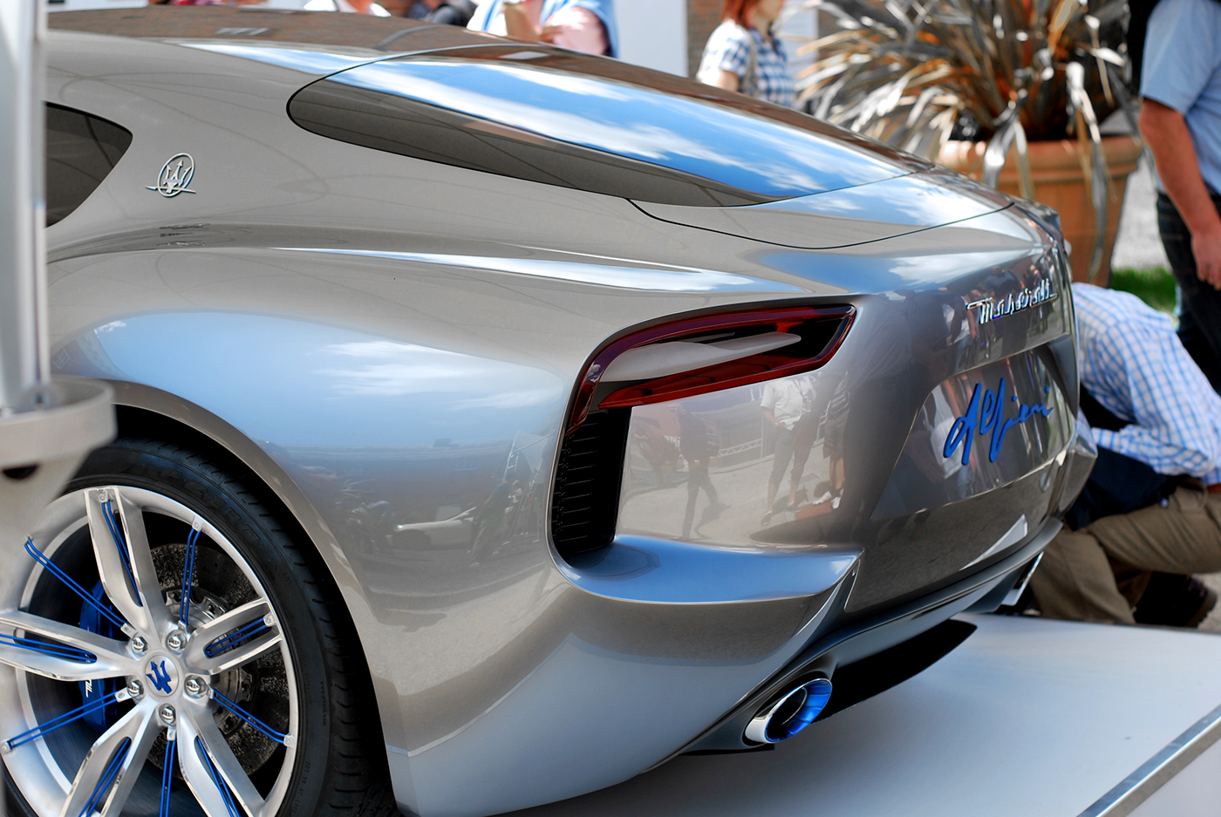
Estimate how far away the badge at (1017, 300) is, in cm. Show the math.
Edge pixels: (967, 308), (1052, 282)
True size ≈ 13.2 cm
Size in the image = √((1052 − 967)² + (308 − 282)²) = 89 px
Focal length ≈ 2540 px
Depth = focal length × true size / size in the image = 2540 × 13.2 / 89 = 376.7 cm
